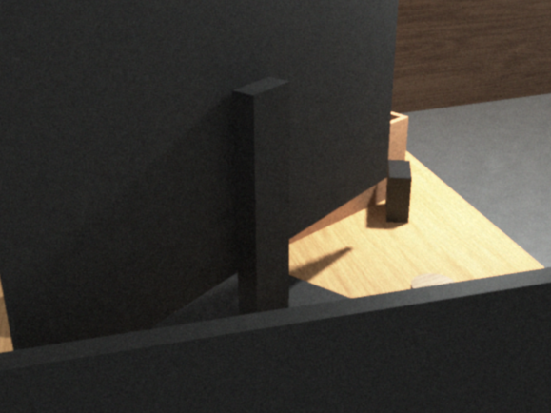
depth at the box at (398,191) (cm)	105.7
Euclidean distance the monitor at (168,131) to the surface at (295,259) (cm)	38.0
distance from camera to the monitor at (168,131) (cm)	64.8
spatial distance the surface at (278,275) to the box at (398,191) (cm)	32.1
